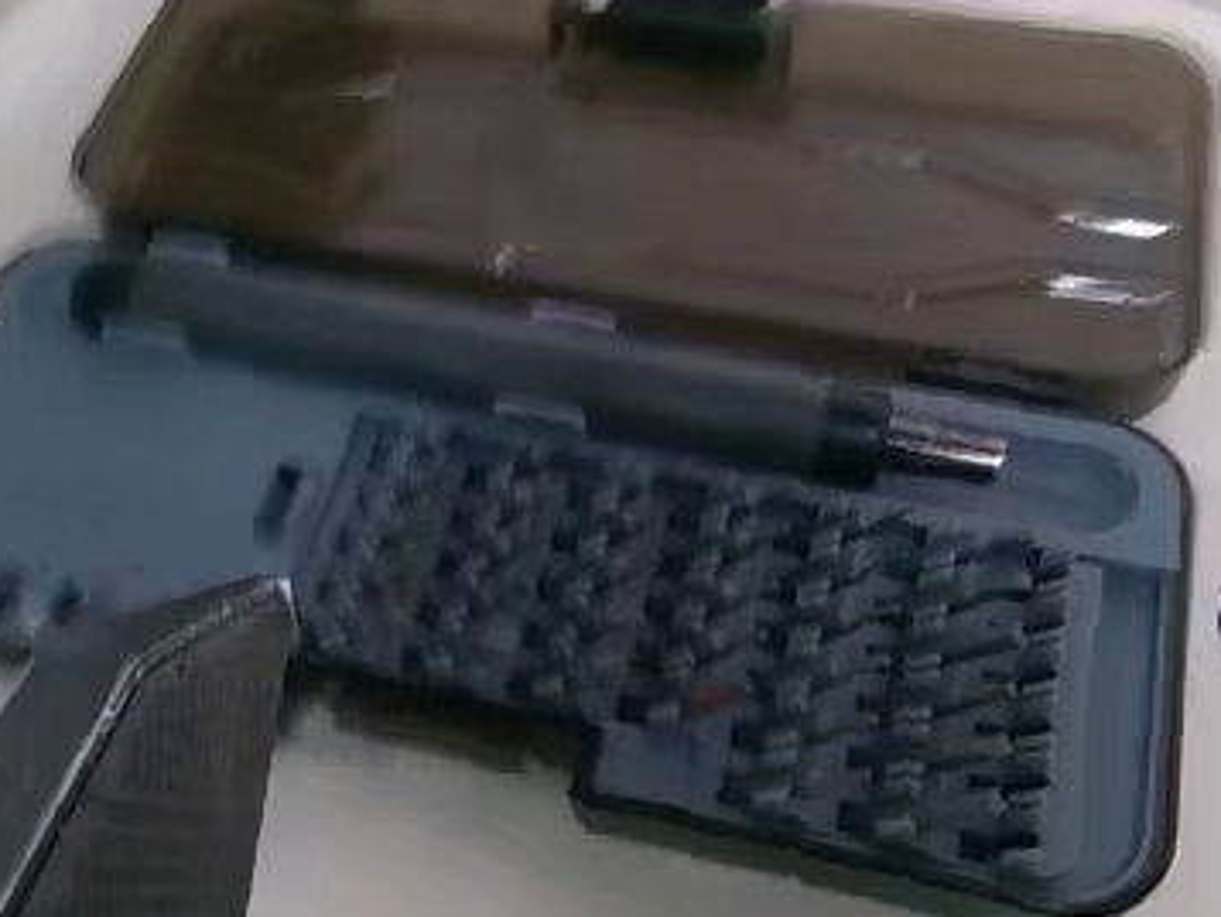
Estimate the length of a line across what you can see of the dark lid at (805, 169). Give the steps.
True size ≈ 20.5 cm
Opposite edges: (135, 57), (1204, 237)
Apparent size = √((1204 − 135)² + (237 − 57)²) = 1084 px
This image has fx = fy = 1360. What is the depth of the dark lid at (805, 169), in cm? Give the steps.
Depth = focal length × true size ÷ apparent size = 1360 × 20.5 ÷ 1084 = 25.7 cm
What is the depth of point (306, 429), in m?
0.225
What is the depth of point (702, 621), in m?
0.202
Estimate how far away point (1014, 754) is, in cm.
19.0
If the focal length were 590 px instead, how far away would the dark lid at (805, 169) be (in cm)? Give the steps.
Depth = focal length × true size ÷ apparent size = 590 × 20.5 ÷ 1084 = 11.2 cm
